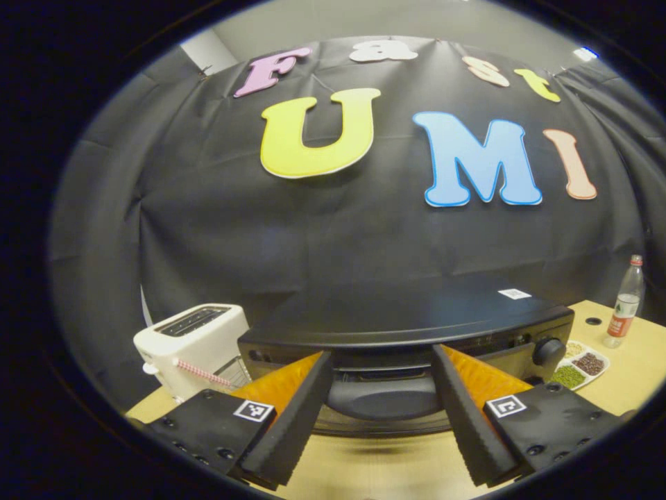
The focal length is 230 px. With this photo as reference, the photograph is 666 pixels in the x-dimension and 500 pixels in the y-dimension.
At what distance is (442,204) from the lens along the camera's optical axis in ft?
1.505

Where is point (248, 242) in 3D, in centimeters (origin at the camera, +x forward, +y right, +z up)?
(54.1, -21.9, 2.3)

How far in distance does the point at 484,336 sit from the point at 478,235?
396mm

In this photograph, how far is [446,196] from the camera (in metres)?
0.456

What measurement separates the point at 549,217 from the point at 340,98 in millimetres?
719

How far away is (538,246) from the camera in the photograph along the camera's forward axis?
0.398 m

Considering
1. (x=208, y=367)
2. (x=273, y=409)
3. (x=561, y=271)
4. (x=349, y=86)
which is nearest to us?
(x=273, y=409)

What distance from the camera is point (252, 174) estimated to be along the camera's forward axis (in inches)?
20.92

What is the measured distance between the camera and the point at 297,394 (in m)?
0.087

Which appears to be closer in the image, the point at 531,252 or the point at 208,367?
the point at 208,367

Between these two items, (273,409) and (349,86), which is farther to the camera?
(349,86)

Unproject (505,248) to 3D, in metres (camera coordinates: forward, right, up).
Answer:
(0.425, 0.418, 0.005)

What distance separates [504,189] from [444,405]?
22.67 inches

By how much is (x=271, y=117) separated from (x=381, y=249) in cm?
55.8

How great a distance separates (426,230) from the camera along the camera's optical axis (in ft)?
1.542

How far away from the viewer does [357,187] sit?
1.620 feet

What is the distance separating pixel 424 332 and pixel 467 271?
0.370m

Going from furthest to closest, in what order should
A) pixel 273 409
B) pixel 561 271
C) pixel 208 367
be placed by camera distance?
pixel 561 271 > pixel 208 367 > pixel 273 409

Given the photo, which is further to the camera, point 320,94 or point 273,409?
point 320,94

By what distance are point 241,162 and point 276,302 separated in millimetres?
441

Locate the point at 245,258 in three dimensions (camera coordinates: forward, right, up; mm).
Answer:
(547, -228, -24)

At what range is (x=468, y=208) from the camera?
0.447m

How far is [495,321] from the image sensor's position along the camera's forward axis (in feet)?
0.500
